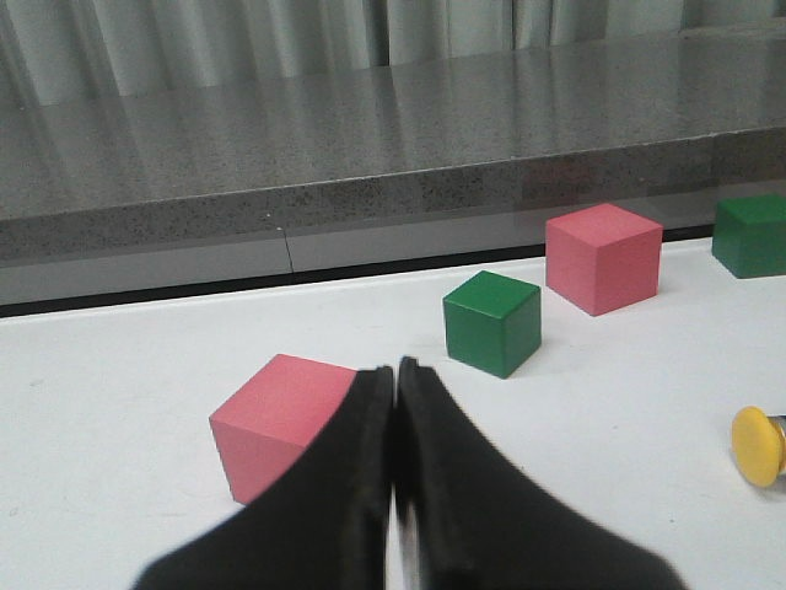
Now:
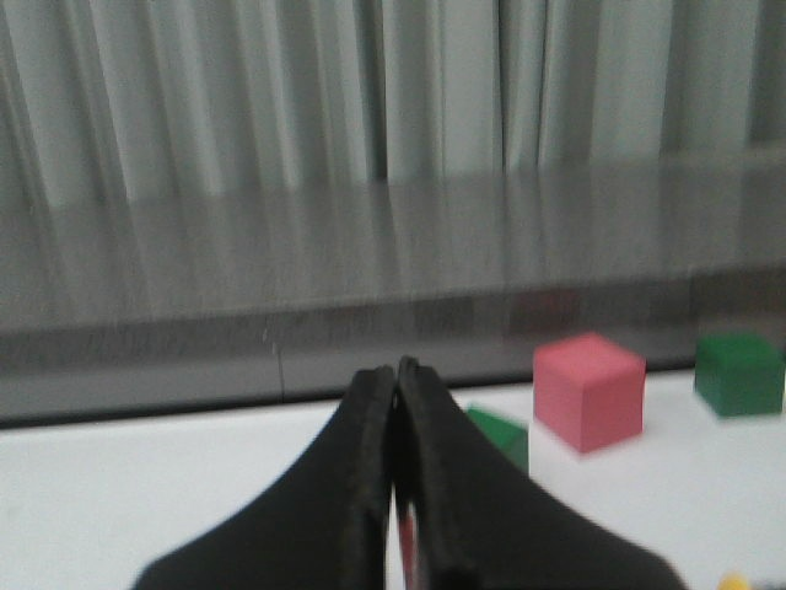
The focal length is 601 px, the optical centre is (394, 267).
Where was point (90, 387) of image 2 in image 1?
[97, 274]
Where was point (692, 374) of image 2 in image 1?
[710, 238]
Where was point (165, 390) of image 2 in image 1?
[172, 275]
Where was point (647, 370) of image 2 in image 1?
[664, 236]
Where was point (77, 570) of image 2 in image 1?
[98, 440]
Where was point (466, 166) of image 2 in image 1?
[473, 47]
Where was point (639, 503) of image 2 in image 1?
[651, 363]
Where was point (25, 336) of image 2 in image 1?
[24, 222]
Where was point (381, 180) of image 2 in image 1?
[383, 65]
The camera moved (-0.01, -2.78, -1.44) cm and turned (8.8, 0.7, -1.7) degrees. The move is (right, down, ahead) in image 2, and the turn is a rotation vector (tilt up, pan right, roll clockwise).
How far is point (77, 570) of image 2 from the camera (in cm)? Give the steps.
In image 1: (98, 440)
Lens distortion: small
Corrected for the turn = (98, 440) rotated by (-8.8, -0.7, 1.7) degrees = (64, 537)
Shift in y = 537 - 570 = -33 px
Pixels from centre = 537 - 267 = 270 px
Depth = (focal length × move down - pixels from centre × move ahead) / shift = (601 × (-2.78) - 270 × (-1.44)) / (-33) = (-1670.78 - (-388.8)) / (-33) = -1281.98 / (-33) = 38.8 cm
